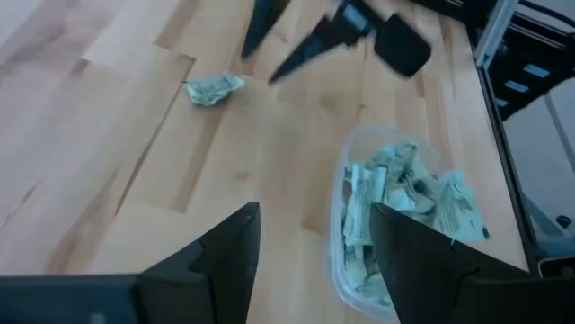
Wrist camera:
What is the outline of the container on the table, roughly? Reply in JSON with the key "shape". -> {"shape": "rounded rectangle"}
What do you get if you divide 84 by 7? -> Dividing 84 by 7 gives 12.
Which one's further back, the loose sachet at 213,88 or pixel 411,272? -> the loose sachet at 213,88
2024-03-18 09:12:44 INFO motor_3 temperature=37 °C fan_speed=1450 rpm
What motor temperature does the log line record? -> The log line records a motor temperature of 37 °C.
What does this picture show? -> A robot gripper's view of a wooden work surface with a clear container of small pale green packets, another packet lying outside it, and a second dark gripper near the top.
From pixel 464,49, how far is the loose sachet at 213,88? Roughly is fine. -> 39 cm
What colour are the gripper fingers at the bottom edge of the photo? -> Black
